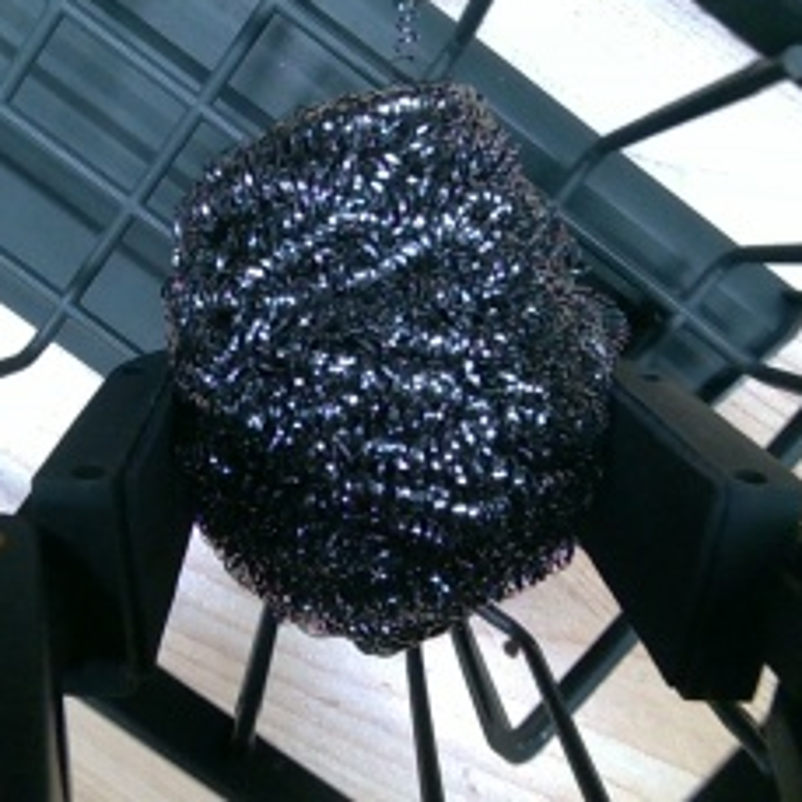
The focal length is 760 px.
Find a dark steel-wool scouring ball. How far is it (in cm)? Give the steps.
Pixel: (397, 344)
Endpoints: (243, 149), (515, 591)
Span in the image = √((515 - 243)² + (591 - 149)²) = 519 px
Real span ≈ 5.6 cm
Distance from the camera = focal length × real span / span in the image = 760 × 5.6 / 519 = 8.2 cm
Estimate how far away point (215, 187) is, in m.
0.08
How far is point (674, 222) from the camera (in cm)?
12.8
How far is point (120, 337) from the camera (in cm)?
15.6
